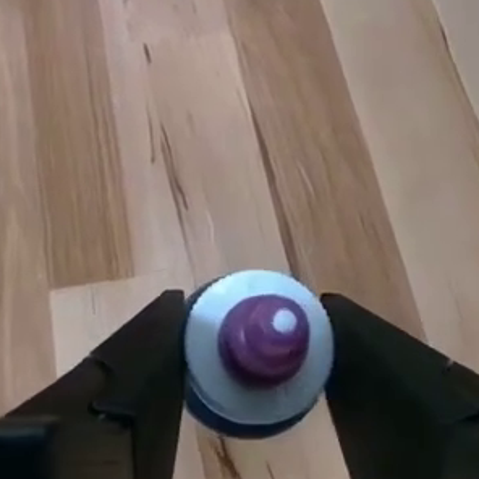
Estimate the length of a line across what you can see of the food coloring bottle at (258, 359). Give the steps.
Real span ≈ 3.0 cm
Endpoints: (258, 271), (258, 437)
Span in the image = 437 - 271 = 166 px
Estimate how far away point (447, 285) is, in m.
0.198
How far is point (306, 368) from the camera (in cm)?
8.8
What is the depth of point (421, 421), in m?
0.067
